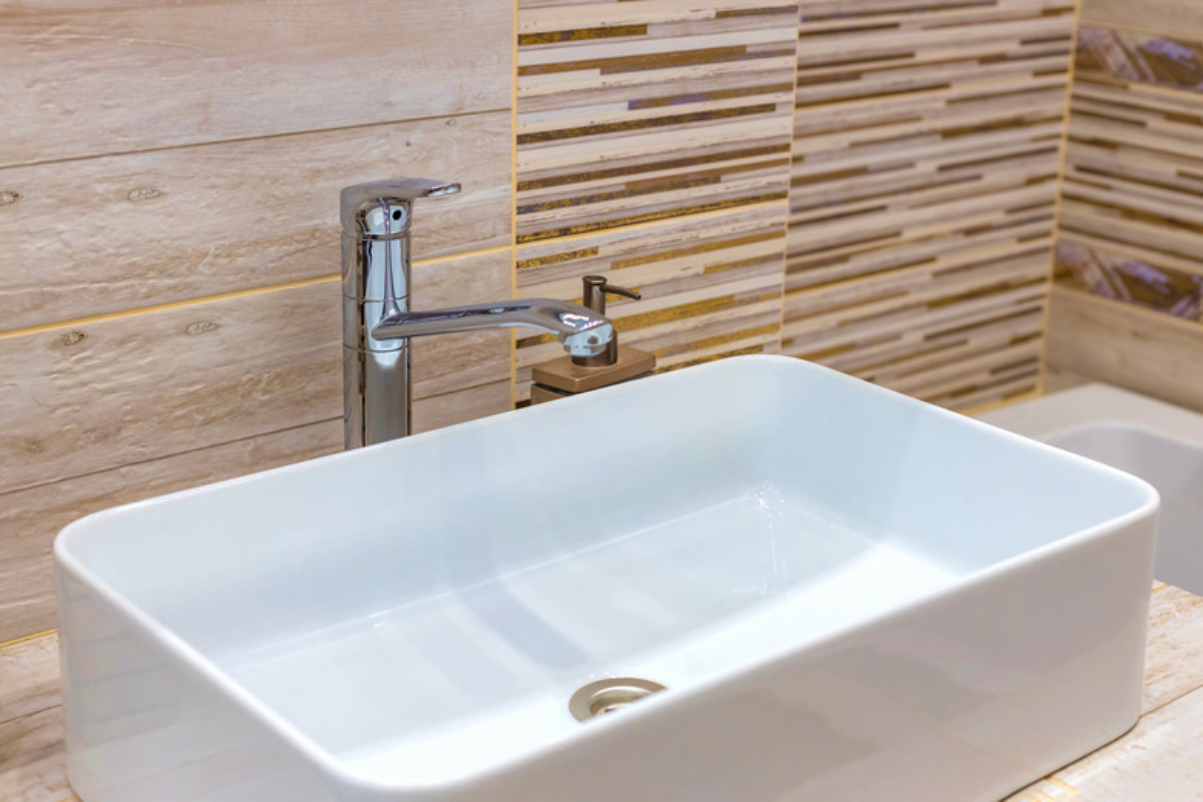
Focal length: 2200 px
Quick one: depth of the faucet spout? Report lengths in metres.
~1.46 m
The soap dispenser nozzle closer than 0.8 m to the lens? Yes or no?
no
How far does the sink rim lie from the point of view of this shot? Report lengths in metres.
~1.19 m
